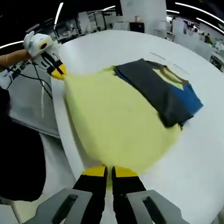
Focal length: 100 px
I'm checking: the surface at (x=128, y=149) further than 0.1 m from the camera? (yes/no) yes
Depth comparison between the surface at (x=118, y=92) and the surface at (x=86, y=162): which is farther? surface at (x=118, y=92)
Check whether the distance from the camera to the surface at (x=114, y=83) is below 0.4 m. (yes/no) yes
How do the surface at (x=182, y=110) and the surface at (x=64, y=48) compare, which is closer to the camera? surface at (x=182, y=110)
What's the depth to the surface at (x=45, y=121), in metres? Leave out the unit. 0.248
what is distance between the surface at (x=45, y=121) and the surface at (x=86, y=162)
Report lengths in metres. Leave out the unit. 0.179
